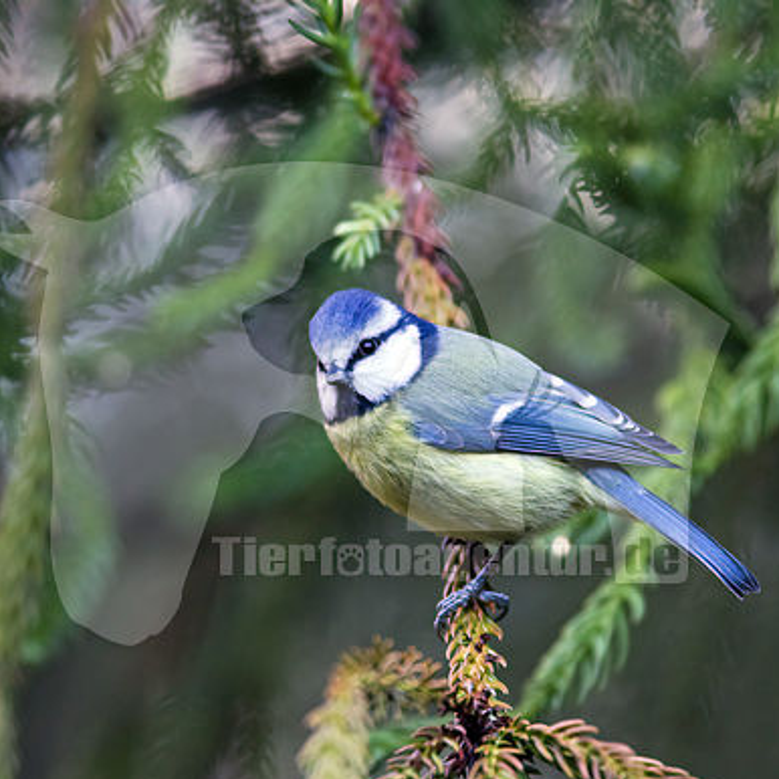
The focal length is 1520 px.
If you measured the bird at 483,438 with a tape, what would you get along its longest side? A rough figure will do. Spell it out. four inches
